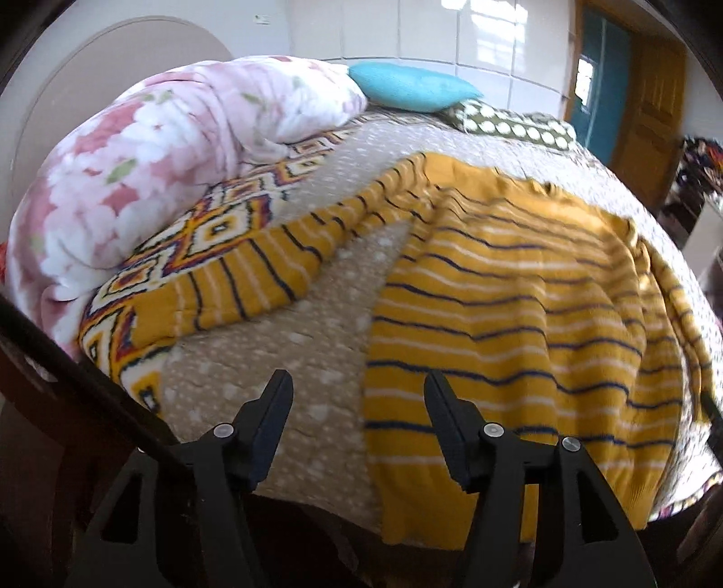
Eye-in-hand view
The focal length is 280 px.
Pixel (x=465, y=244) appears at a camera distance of 266 mm.
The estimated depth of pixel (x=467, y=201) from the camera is 349 mm.
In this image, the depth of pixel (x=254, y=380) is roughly 182 mm.
